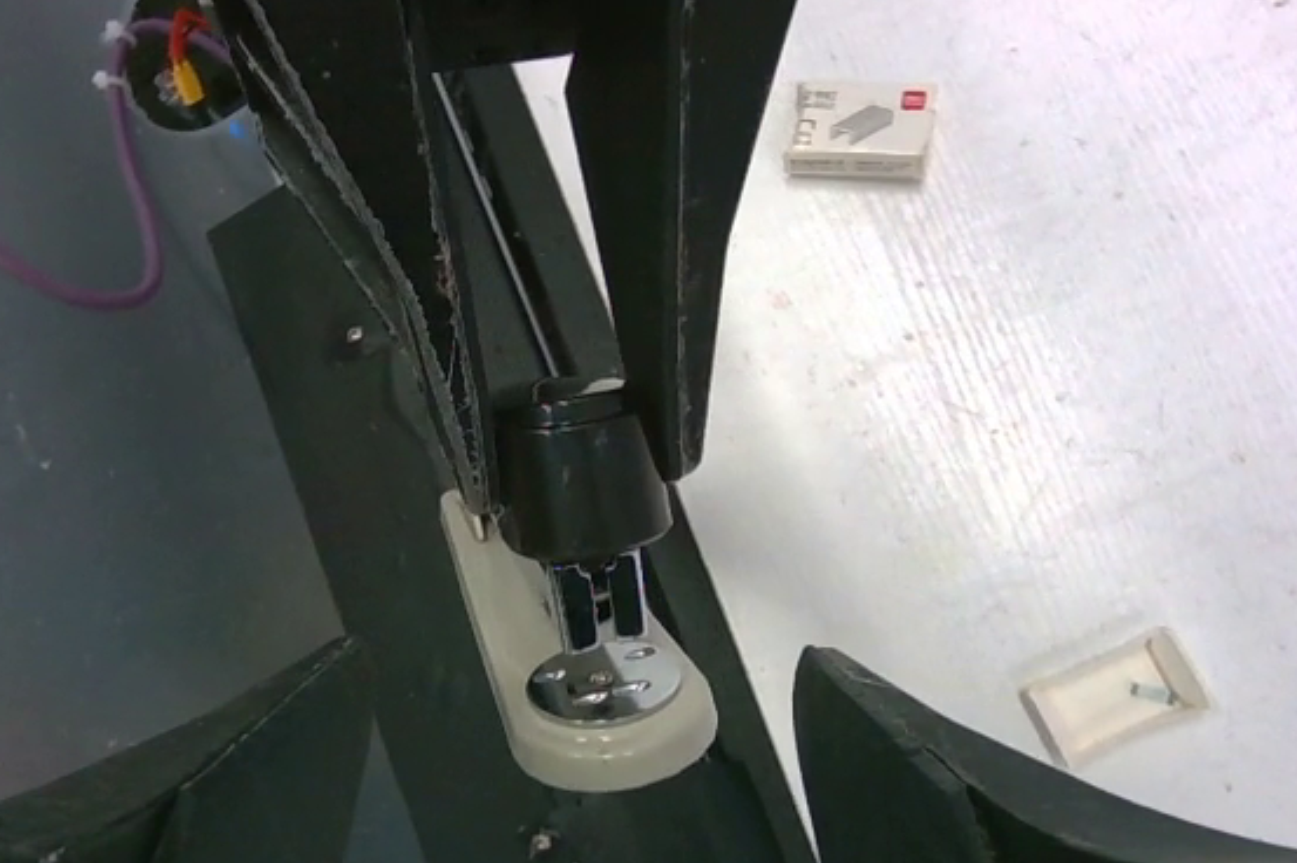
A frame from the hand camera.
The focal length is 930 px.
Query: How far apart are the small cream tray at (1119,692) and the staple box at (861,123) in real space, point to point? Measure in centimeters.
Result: 23.3 cm
